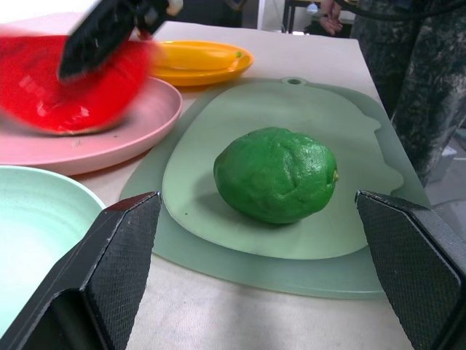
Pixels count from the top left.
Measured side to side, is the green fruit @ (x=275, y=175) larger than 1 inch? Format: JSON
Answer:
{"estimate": true}
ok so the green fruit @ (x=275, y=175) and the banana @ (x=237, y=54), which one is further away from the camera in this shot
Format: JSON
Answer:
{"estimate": "banana"}
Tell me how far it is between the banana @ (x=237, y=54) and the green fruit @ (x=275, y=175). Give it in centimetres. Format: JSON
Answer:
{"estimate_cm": 34.0}
